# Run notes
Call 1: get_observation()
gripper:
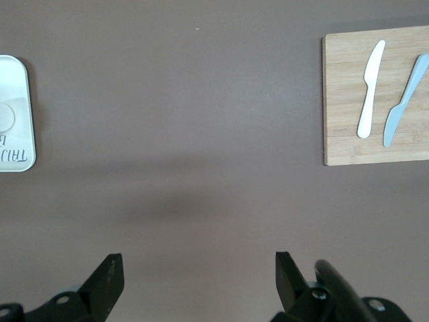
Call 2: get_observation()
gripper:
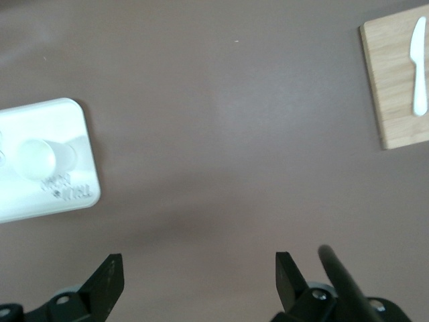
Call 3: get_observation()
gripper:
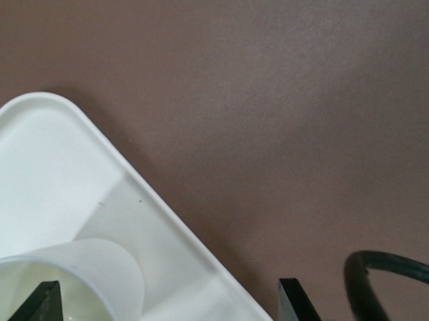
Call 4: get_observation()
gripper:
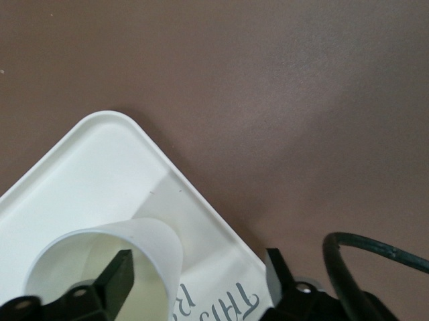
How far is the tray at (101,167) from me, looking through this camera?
21.0 cm
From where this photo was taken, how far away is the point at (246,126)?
20.8 cm
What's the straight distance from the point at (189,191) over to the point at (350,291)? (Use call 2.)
43.1 cm
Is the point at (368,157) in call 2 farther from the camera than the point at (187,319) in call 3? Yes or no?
Yes
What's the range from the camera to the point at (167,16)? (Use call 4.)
21.3 cm
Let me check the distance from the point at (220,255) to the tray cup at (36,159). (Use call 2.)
40.3 cm
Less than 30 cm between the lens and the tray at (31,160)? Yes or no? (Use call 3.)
Yes
